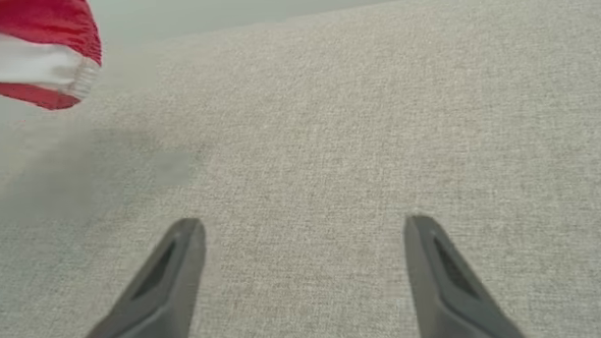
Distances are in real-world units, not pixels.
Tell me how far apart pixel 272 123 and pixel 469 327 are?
0.812ft

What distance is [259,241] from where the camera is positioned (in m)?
0.246

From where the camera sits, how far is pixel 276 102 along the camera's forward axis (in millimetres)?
334

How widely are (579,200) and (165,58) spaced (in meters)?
0.356

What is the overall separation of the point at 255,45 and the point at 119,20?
1.999 feet

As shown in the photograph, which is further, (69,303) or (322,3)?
(322,3)

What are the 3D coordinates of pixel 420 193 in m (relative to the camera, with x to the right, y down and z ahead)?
(0.057, 0.012, 0.240)

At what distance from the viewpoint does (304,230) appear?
0.243m

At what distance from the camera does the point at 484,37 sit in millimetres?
332

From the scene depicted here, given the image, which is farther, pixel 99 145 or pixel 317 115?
pixel 99 145

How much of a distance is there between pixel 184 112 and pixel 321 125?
0.367ft

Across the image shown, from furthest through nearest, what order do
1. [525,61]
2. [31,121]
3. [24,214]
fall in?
1. [31,121]
2. [24,214]
3. [525,61]

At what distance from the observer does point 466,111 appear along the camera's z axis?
0.275m

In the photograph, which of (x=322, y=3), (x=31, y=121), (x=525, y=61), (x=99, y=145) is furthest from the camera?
(x=322, y=3)

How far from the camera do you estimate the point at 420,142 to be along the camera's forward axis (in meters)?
0.266

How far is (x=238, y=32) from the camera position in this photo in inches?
18.12

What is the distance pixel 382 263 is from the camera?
0.218m

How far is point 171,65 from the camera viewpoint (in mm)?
432

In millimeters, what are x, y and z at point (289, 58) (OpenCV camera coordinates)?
(-8, -83, 381)

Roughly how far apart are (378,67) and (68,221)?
0.219 meters

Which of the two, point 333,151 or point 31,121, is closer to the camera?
point 333,151

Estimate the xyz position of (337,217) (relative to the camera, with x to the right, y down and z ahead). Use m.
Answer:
(0.018, 0.024, 0.243)

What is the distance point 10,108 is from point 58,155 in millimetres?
147
